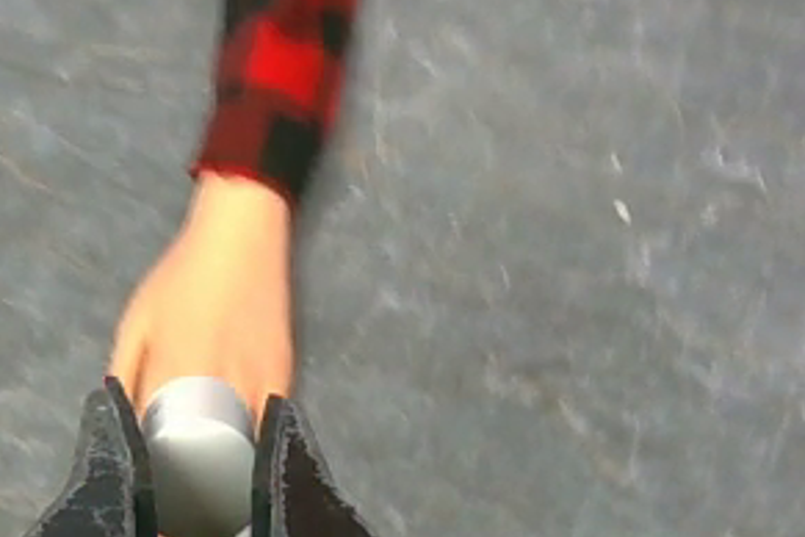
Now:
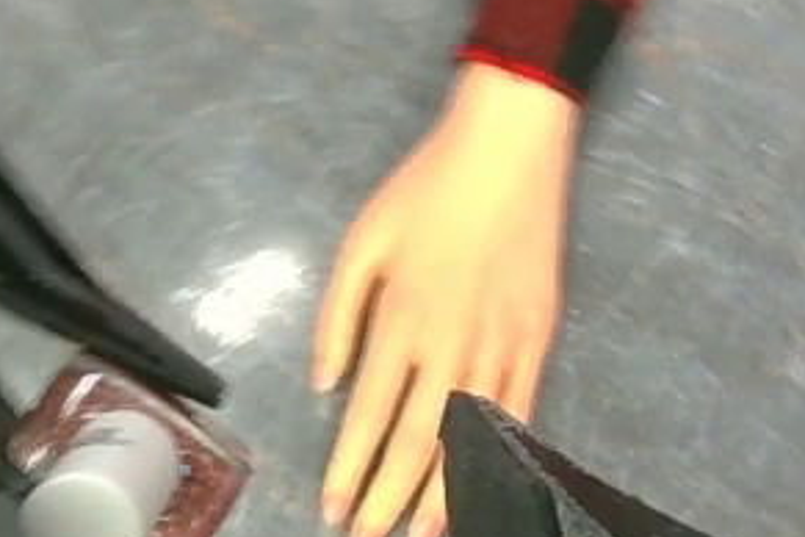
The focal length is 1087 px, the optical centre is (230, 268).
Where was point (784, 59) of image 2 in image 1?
[454, 151]
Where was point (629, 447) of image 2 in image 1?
[366, 465]
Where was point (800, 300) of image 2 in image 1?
[488, 328]
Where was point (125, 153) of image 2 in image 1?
out of view
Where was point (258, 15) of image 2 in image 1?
[54, 175]
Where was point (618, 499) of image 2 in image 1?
on the gripper
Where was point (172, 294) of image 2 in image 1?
out of view
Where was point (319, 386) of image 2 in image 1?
hidden
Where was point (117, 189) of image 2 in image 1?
out of view
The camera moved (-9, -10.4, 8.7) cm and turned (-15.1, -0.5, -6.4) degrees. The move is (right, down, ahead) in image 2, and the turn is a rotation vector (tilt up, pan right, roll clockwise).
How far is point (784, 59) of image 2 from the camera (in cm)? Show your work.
In image 1: (454, 151)
Lens distortion: small
Corrected for the turn = (454, 151) rotated by (15.1, 0.5, 6.4) degrees = (508, -125)
Shift in x = 508 - 784 = -276 px
Pixels from centre = 508 - 230 = 278 px
Depth = (focal length * move right - pixels from centre * move ahead) / shift = (1087 * (-9) - 278 * 8.7) / (-276) = (-9783 - 2418.6) / (-276) = -12201.6 / (-276) = 44.2 cm
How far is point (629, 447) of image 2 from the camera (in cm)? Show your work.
In image 1: (366, 465)
Lens distortion: small
Corrected for the turn = (366, 465) rotated by (15.1, 0.5, 6.4) degrees = (367, 191)
Shift in x = 367 - 629 = -262 px
Pixels from centre = 367 - 230 = 137 px
Depth = (focal length * move right - pixels from centre * move ahead) / shift = (1087 * (-9) - 137 * 8.7) / (-262) = (-9783 - 1191.9) / (-262) = -10974.9 / (-262) = 41.9 cm
